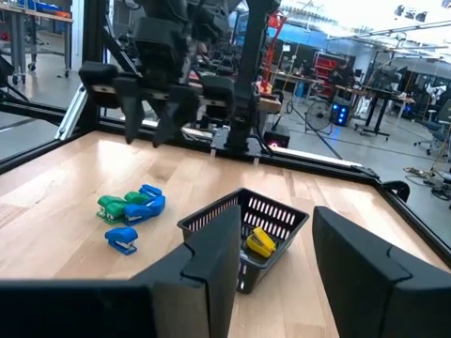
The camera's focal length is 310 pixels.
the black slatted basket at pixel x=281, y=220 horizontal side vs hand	Right.
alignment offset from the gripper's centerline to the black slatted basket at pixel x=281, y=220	3 centimeters to the right, 17 centimeters down.
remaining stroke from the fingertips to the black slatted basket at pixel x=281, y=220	30 centimeters.
